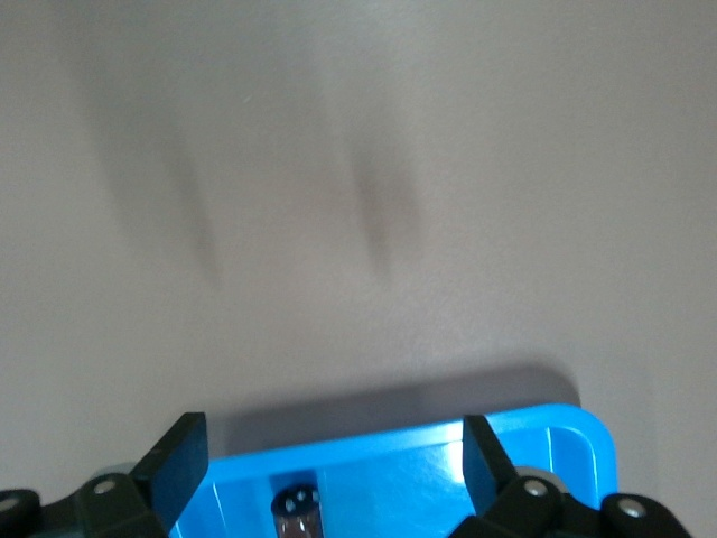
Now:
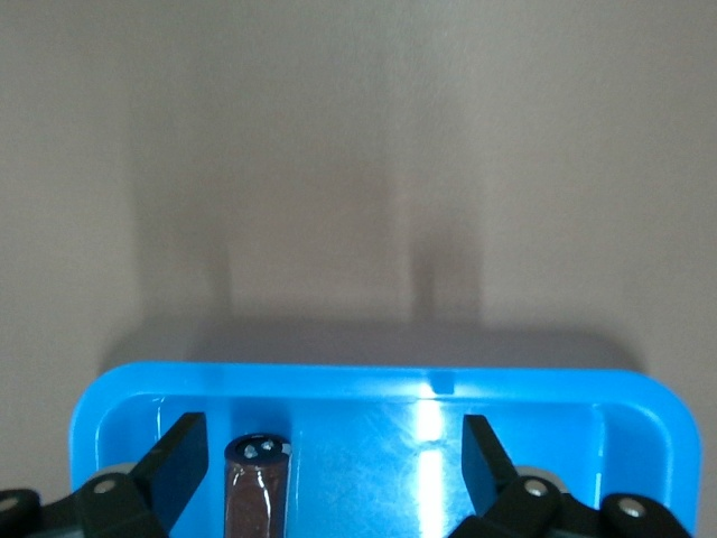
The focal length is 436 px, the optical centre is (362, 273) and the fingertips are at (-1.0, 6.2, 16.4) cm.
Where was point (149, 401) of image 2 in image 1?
[206, 490]
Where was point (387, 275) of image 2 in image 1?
[371, 352]
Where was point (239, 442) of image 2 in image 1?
[279, 497]
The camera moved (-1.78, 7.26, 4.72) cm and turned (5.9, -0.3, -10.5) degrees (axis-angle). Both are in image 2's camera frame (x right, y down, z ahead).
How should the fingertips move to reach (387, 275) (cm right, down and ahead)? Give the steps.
Match in image 1: (371, 352)
Lens distortion: small
With the camera's turn undone = (371, 352) rotated by (-5.9, 0.3, 10.5) degrees = (354, 400)
Shift in y = 400 - 275 = 125 px
Pixels from centre = 400 - 273 = 127 px
Depth = (focal length * move down - pixels from centre * move ahead) / shift = (436 * 7.26 - 127 * 4.72) / 125 = (3165.36 - 599.44) / 125 = 2565.92 / 125 = 20.5 cm
Right of the camera = (x - centre x) * depth / focal length = (387 - 362) * 20.5 / 436 = 1.2 cm
Down from the camera = (y - centre y) * depth / focal length = (275 - 273) * 20.5 / 436 = 0.1 cm
From the fingertips = (right, down, depth) - fingertips = (1.2, 0.1, 20.5) - (-1.0, 6.2, 16.4) = (2.2, -6.1, 4.1) cm
Would closing now pinch that exact spot? no
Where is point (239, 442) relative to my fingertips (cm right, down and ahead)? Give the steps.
Match in image 1: (279, 497)
Lens distortion: small
With the camera's turn undone = (279, 497) rotated by (-5.9, 0.3, 10.5) degrees = (231, 536)
Shift in y = 536 - 442 = 94 px
Pixels from centre = 536 - 273 = 263 px
Depth = (focal length * move down - pixels from centre * move ahead) / shift = (436 * 7.26 - 263 * 4.72) / 94 = (3165.36 - 1241.36) / 94 = 1924 / 94 = 20.5 cm
Right of the camera = (x - centre x) * depth / focal length = (239 - 362) * 20.5 / 436 = -5.8 cm
Down from the camera = (y - centre y) * depth / focal length = (442 - 273) * 20.5 / 436 = 7.9 cm
From the fingertips = (right, down, depth) - fingertips = (-5.8, 7.9, 20.5) - (-1.0, 6.2, 16.4) = (-4.8, 1.7, 4.1) cm
Would closing now pinch that exact spot? no
